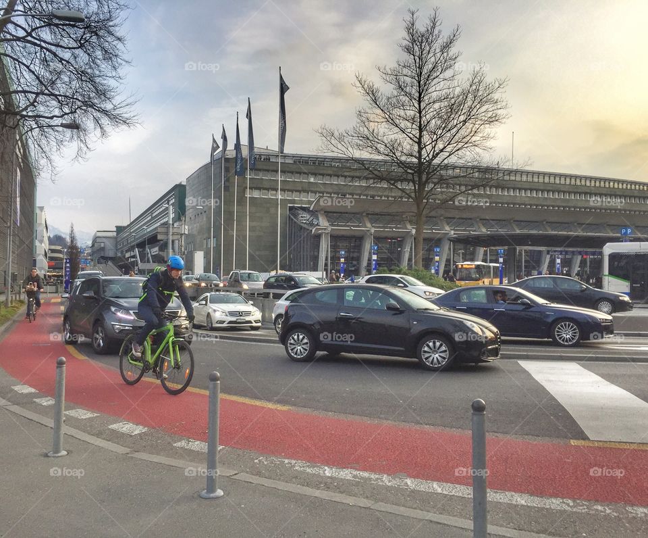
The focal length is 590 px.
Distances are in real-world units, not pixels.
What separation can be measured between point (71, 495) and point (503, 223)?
196 feet

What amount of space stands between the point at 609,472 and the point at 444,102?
25246 millimetres

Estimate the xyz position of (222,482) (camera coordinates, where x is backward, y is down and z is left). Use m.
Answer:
(-4.66, 1.70, 0.81)

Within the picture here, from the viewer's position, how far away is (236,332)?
19.4m

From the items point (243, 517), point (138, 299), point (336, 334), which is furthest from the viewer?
point (138, 299)

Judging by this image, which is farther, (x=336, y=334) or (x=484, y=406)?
(x=336, y=334)

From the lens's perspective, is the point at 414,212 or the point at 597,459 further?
the point at 414,212

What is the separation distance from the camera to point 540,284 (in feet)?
63.4

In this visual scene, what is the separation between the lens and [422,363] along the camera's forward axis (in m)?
10.2

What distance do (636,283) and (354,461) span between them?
2628cm

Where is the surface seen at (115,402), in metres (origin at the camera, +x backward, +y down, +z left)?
(-7.84, 1.79, 2.79)

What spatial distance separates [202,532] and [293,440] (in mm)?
2207

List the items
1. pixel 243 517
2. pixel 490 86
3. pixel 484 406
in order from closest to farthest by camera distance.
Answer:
pixel 484 406 → pixel 243 517 → pixel 490 86

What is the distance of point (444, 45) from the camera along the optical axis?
27.4 metres

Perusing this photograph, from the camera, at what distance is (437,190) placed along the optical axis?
34125mm

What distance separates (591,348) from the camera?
13.7 m

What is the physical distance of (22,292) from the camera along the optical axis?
5434cm

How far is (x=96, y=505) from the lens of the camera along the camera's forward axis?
4.25m

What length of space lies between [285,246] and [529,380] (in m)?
64.3

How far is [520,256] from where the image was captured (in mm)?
41250

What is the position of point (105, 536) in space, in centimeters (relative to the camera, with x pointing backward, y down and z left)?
(-375, 171, 140)

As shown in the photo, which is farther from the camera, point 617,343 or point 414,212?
point 414,212

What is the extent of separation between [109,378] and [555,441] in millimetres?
7031
